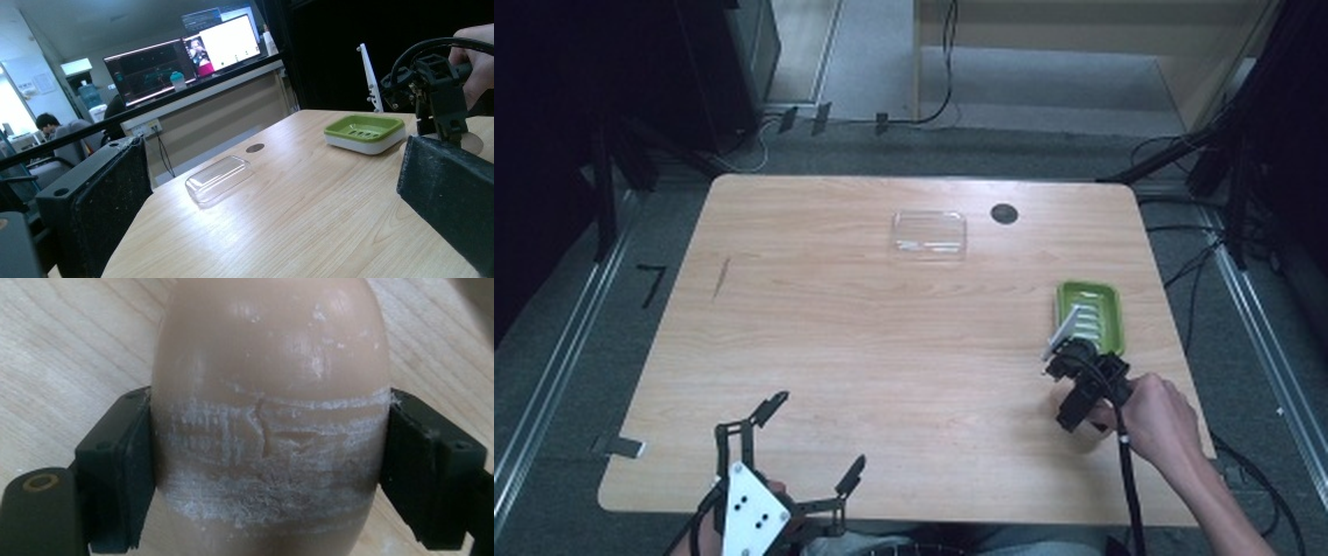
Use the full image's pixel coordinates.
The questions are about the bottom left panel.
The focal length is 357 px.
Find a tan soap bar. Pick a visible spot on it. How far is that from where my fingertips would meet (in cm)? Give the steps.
Where the fingertips would meet: pixel (272, 421), depth ≈ 11.2 cm
Tan soap bar: pixel (270, 407), depth ≈ 6.7 cm
Ahead = object depth − fingertip depth = 6.7 − 11.2 = -4.5 cm
Right of the fingertips ≈ -0.4 cm
Down from the fingertips ≈ -0.5 cm
Straight-line distance = √(ahead² + right² + down²) = √((-4.5)² + (-0.4)² + (-0.5)²) = 4.5 cm
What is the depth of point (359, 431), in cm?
7.2
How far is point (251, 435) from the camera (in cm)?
6.9
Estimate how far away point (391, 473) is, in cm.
8.4
